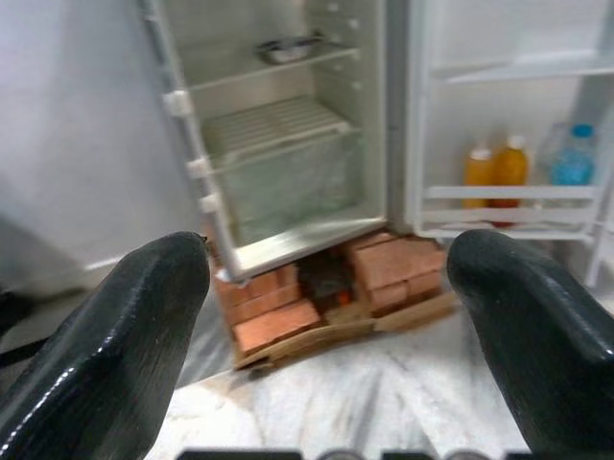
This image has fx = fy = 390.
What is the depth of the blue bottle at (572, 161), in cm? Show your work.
Physical size ≈ 11.0 cm
Endpoints: (572, 128), (572, 184)
Size in the image = 184 − 128 = 56 px
Distance = focal length × physical size / size in the image = 390 × 11.0 / 56 = 76.6 cm
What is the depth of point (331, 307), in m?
1.08
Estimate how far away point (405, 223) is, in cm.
95.3
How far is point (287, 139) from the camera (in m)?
0.88
